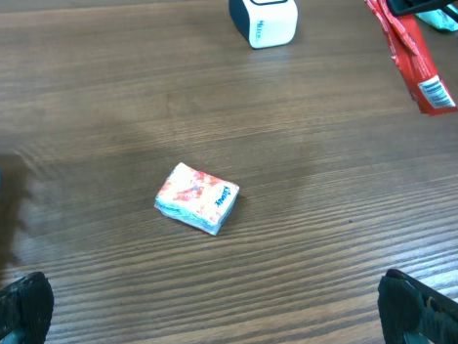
> left/right distance from the fingertips to the package at (194, 199)
Answer in millimetres.
21 to the left
> In the gripper frame, how far must I translate up or down so I'm aligned with the red-and-white packet at (414, 63) in millimetres?
44 up
> In the approach direction, what's the distance between the fingertips and the red-and-white packet at (414, 63) in millimetres? Digits only.
185
> hmm, the red-and-white packet at (414, 63)... left of my hand or right?
right
> Approach-axis distance from fingertips to the package at (194, 199), please. Answer in millimetres. Digits only.
199
